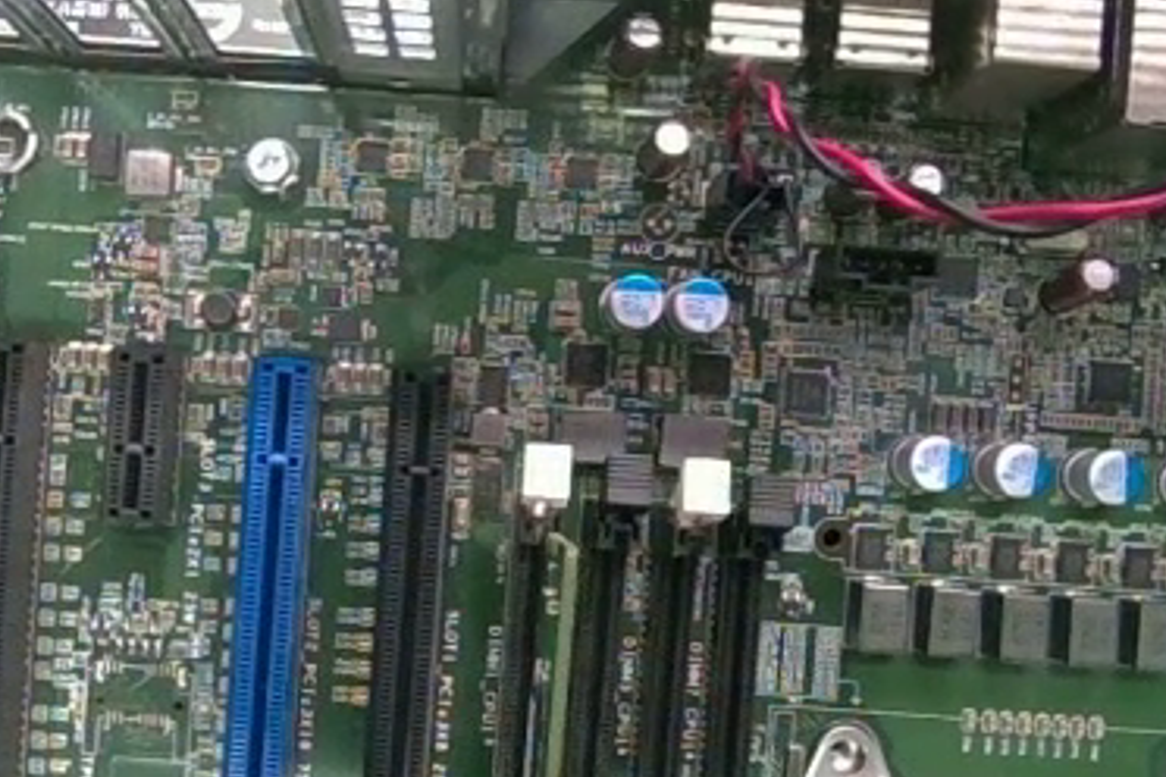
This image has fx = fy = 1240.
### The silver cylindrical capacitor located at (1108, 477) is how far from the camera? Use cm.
18.0 cm

